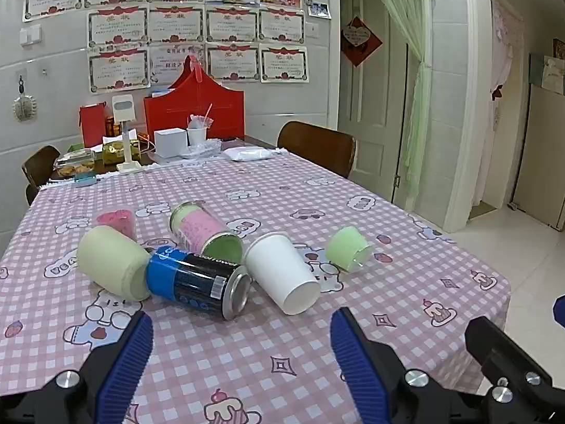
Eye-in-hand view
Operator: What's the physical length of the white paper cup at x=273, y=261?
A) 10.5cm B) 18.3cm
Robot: A)
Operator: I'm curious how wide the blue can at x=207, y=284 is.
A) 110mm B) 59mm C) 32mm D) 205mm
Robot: B)
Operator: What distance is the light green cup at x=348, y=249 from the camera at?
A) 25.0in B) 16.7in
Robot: B)
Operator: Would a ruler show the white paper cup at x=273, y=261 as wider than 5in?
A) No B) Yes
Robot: A)
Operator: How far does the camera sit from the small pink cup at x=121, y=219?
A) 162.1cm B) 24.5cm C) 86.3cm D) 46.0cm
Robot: D)
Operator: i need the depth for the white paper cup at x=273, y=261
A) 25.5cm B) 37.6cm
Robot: B)
